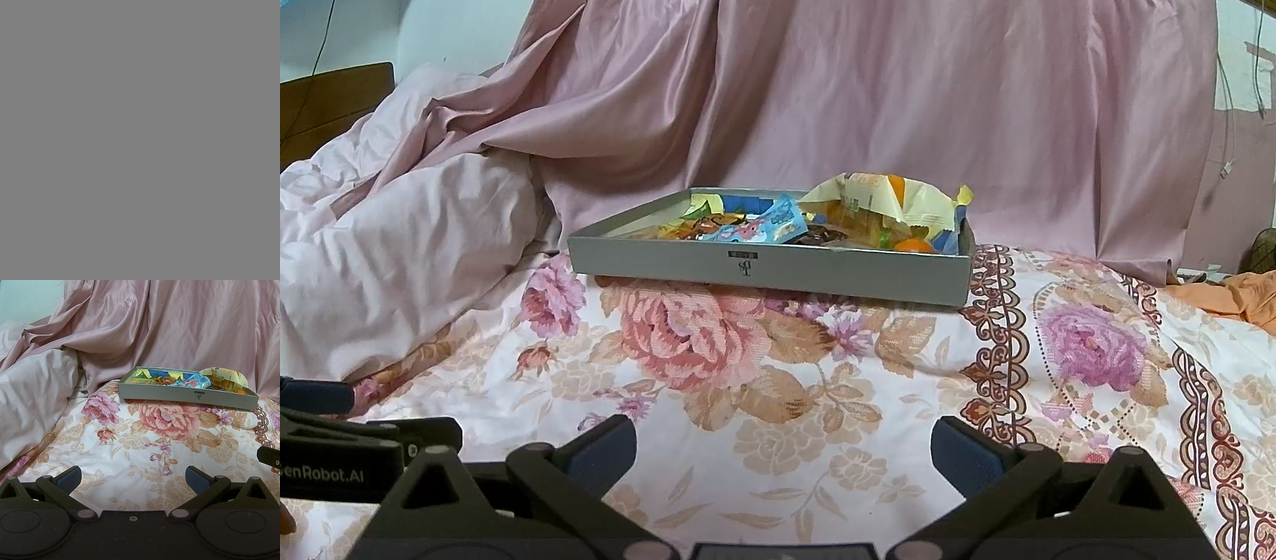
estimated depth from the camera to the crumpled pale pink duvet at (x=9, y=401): 21.6 cm
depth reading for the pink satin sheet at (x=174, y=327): 58.4 cm
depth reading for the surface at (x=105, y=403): 40.4 cm
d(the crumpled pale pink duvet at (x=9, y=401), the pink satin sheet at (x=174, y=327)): 63.6 cm
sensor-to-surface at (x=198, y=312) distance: 51.9 cm
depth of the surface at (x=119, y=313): 47.6 cm
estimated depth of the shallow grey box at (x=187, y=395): 34.1 cm
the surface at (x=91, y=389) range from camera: 49.5 cm
